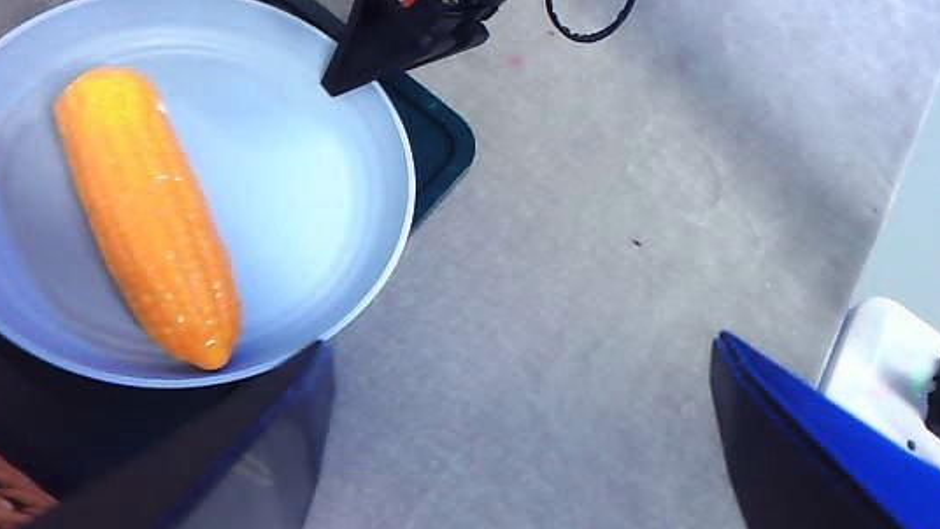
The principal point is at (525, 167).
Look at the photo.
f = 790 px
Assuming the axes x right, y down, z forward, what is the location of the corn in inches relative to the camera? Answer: (-6.3, 0.4, 13.0)
